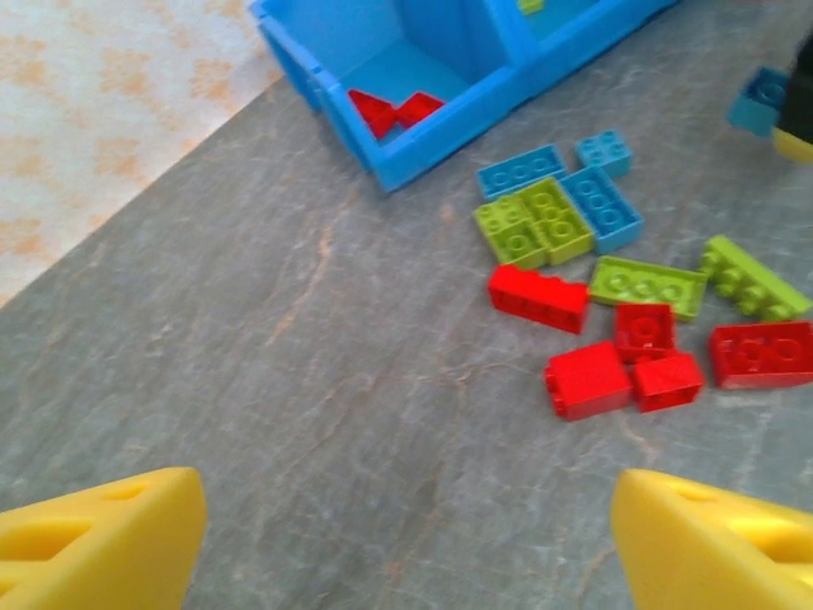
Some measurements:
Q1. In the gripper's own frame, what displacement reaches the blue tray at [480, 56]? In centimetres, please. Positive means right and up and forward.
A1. 6.4, 7.9, 42.4

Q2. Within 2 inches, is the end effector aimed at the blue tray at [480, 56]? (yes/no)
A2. No

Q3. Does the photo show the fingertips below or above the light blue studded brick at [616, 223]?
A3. Below

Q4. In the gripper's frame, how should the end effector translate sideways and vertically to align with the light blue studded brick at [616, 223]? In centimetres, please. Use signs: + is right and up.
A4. 14.3, -2.5

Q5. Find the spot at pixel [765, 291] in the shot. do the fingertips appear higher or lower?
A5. Lower

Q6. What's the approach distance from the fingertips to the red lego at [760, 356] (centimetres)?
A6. 16.7

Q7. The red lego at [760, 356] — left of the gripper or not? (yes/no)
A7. No

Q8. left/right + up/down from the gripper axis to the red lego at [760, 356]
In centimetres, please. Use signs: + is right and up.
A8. 19.5, -7.2

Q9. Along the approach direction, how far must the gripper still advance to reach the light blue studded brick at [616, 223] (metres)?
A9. 0.266

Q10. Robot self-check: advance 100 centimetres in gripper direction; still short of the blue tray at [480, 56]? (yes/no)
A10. No

